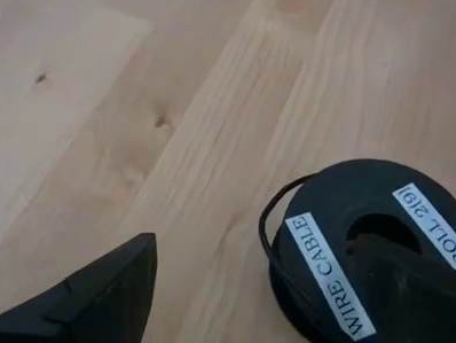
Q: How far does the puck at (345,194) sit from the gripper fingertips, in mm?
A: 47mm.
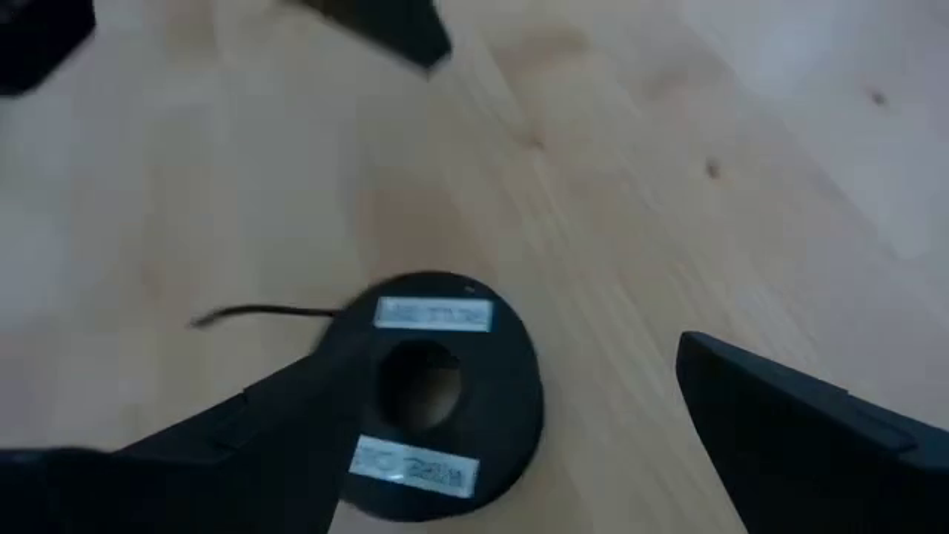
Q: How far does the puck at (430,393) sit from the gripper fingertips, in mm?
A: 56mm.
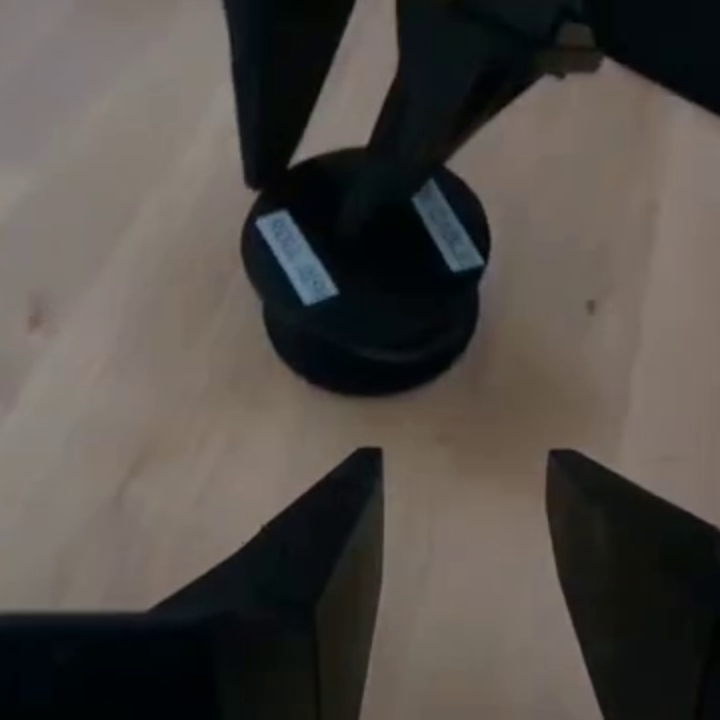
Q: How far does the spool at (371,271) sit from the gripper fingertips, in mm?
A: 78mm.
